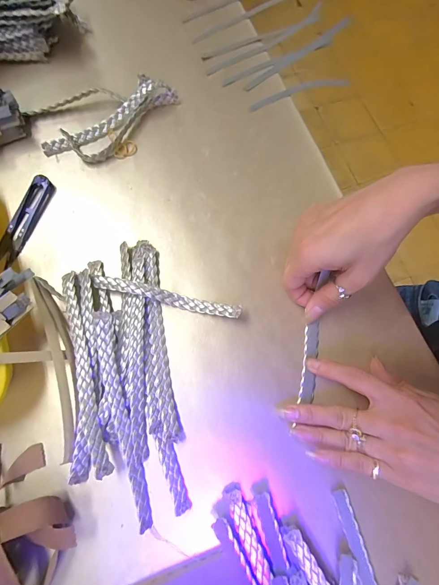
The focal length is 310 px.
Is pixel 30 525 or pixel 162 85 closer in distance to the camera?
pixel 30 525

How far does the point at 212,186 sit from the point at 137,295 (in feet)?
0.469

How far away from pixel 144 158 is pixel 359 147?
1185 mm

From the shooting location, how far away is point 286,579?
222 millimetres

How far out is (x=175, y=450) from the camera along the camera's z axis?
258mm

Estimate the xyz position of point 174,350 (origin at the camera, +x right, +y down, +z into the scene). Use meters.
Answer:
(-0.041, 0.053, 0.281)

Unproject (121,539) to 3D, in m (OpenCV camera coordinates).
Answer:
(-0.075, 0.189, 0.238)

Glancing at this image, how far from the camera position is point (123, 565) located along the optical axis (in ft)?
0.765

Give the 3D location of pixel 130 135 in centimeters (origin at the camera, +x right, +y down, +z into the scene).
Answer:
(-9.9, -17.4, 34.4)

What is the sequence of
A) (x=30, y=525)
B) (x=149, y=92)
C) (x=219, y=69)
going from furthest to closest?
(x=219, y=69) > (x=149, y=92) > (x=30, y=525)

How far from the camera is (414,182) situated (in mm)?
224

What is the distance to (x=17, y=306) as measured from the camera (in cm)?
24.1

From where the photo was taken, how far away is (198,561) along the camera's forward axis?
9.14 inches

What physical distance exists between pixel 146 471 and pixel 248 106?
0.388 metres

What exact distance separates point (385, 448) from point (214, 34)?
18.95 inches

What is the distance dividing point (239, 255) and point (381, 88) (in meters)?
1.433

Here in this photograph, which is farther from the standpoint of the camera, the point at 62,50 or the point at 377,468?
the point at 62,50

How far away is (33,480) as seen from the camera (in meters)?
0.249

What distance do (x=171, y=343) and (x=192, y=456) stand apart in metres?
0.096

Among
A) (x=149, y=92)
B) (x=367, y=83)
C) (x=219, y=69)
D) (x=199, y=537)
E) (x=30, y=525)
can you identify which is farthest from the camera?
(x=367, y=83)

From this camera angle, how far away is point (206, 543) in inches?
9.32

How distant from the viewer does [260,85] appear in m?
0.365
